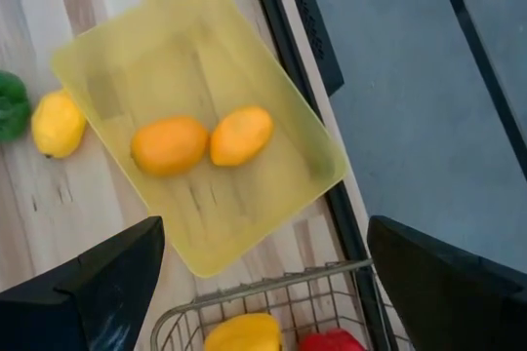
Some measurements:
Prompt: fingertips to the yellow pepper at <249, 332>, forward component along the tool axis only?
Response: 4.6 inches.

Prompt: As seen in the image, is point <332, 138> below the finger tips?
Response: No.

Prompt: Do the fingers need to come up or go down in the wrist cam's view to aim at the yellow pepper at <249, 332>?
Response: Down.

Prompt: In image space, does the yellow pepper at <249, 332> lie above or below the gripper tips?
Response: Below.

